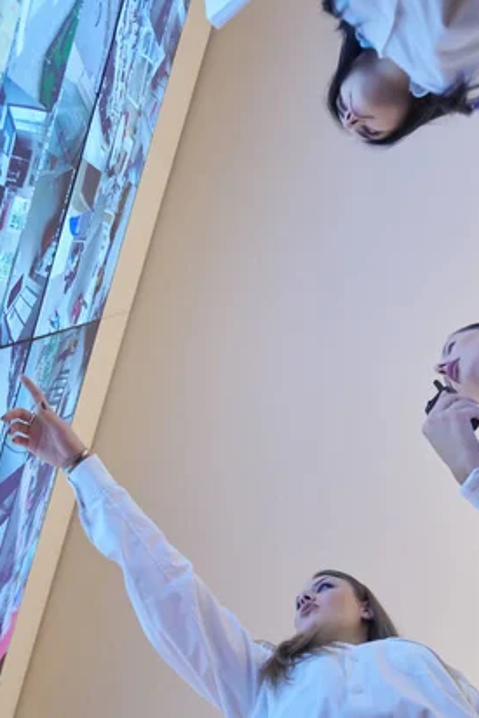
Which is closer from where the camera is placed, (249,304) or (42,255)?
(42,255)

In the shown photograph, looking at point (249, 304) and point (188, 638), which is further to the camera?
point (249, 304)

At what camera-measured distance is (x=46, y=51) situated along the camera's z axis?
1.03 meters

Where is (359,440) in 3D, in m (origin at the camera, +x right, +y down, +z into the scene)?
(0.39, 0.26, 2.62)

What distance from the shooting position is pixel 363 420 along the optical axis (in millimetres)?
2616

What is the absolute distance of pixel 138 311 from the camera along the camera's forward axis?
2.68 metres

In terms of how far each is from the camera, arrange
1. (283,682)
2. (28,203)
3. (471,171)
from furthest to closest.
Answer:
(471,171) > (283,682) > (28,203)

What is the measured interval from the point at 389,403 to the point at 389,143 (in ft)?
4.89

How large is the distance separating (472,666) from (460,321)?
1106 millimetres

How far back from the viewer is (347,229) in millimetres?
2643

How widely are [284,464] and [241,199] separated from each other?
0.87 m

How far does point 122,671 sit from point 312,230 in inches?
59.9

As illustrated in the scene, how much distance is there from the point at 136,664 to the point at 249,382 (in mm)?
952

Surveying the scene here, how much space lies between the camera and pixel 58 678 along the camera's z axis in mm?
2576

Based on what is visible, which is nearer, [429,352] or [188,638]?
[188,638]

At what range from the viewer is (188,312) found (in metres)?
2.67

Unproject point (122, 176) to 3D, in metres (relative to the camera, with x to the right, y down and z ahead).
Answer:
(-0.27, -0.42, 1.87)

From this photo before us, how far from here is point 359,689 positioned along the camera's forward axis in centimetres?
149

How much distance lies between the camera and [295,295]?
8.71 feet

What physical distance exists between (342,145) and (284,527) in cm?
124

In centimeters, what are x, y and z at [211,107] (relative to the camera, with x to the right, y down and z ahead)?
(-9, -82, 268)

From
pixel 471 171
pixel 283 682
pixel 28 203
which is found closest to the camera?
pixel 28 203

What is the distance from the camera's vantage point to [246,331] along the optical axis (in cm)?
266
